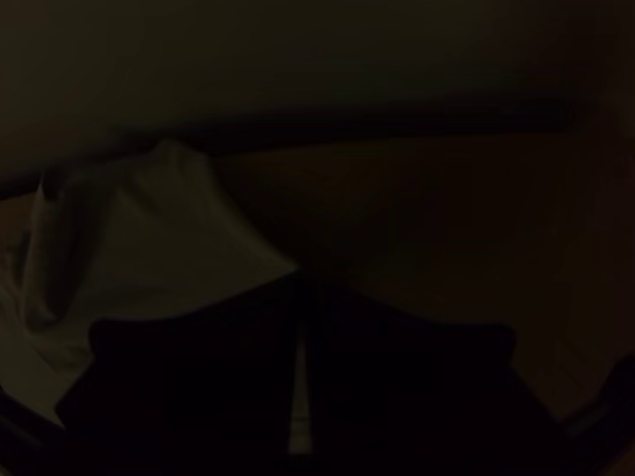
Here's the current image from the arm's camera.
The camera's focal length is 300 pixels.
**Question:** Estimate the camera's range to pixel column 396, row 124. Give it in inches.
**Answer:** 7 inches

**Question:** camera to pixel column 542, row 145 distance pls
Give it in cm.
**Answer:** 13 centimeters

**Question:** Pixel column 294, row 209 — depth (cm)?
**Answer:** 13 centimeters

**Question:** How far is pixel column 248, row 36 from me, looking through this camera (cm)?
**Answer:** 10 centimeters

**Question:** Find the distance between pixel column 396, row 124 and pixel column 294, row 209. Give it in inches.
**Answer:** 3 inches

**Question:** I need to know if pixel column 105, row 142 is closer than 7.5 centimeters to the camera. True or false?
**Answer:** false

